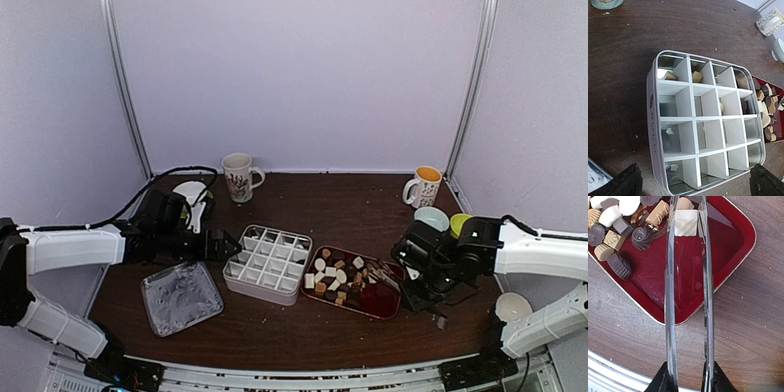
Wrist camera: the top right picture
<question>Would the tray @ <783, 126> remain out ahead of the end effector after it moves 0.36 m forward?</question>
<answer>No.</answer>
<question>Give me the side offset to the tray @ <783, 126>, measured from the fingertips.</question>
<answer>Right 27.7 cm.</answer>
